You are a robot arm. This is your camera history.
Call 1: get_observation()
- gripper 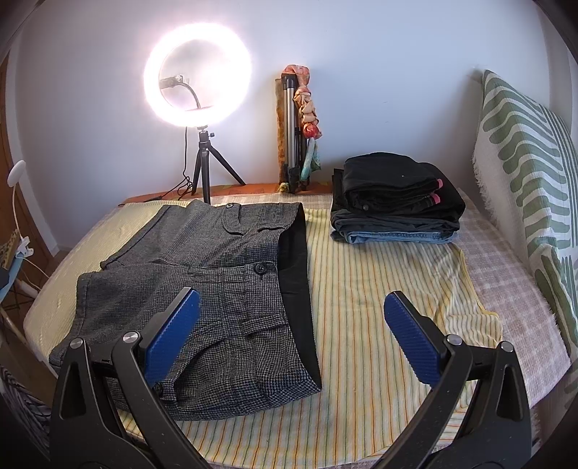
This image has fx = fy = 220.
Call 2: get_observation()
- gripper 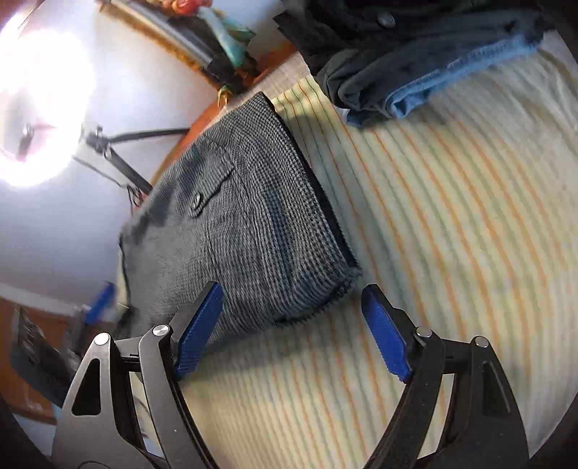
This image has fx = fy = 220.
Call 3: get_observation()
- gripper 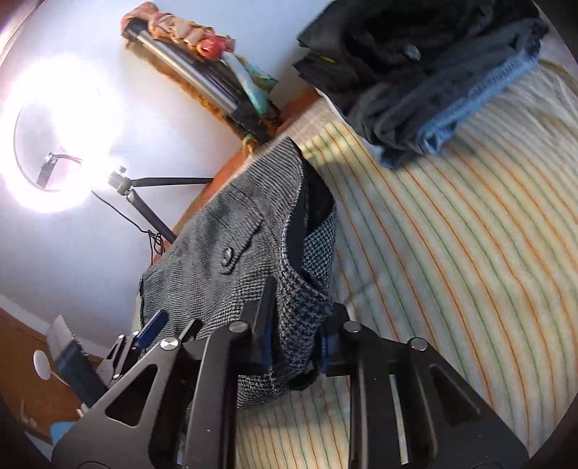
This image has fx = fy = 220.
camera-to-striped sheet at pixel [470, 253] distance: 87 millimeters.
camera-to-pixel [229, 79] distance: 238 millimeters.
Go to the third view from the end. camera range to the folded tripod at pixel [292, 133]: 475 millimeters.
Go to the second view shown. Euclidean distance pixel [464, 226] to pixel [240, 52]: 302 millimeters.
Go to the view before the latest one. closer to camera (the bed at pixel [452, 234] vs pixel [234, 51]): The bed at pixel [452, 234].
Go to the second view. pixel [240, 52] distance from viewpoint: 217 millimeters.
